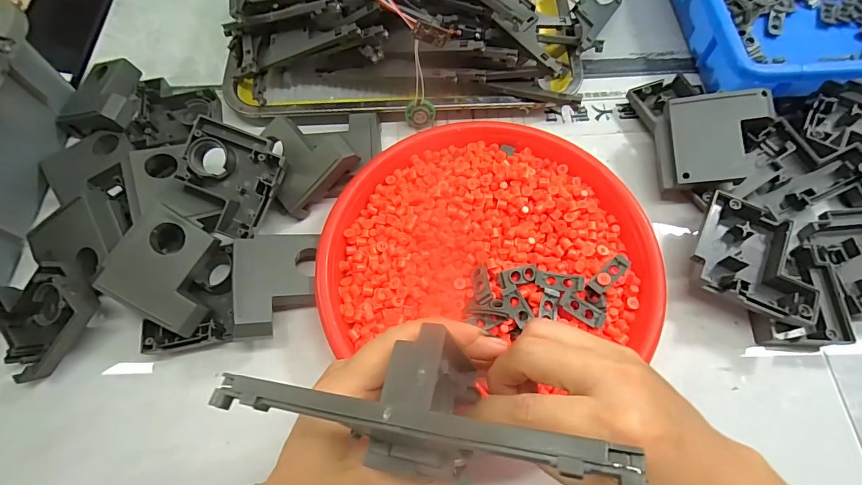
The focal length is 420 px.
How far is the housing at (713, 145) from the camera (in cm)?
34.5
